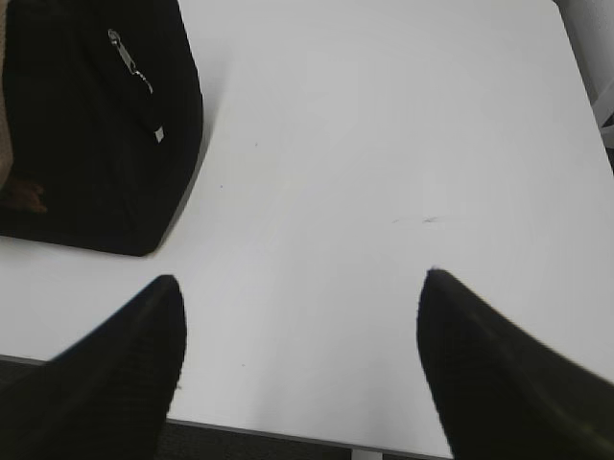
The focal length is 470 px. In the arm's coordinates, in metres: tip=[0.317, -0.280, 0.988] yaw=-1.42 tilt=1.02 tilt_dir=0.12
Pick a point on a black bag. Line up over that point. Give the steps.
Black bag: at (86, 124)
Where the gripper would land: (283, 449)
Offset right in the picture ≈ -0.124 m
Offset up in the picture ≈ 0.163 m
Picture right, in the arm's axes = (cos(yaw), sin(yaw)) = (cos(-1.42), sin(-1.42)) = (0.150, -0.989)
Picture up, in the arm's axes = (-sin(yaw), cos(yaw)) = (0.989, 0.150)
Move = offset right × picture right + offset up × picture up = -0.124 × (0.150, -0.989) + 0.163 × (0.989, 0.150) = (0.143, 0.147) m
Goal = tip + move = (0.317, -0.280) + (0.143, 0.147) = (0.460, -0.133) m
Length of the move = √(0.143² + 0.147²) = 0.205 m
Lined up before the move (within 0.02 m)? 0.205 ≥ 0.02, so no
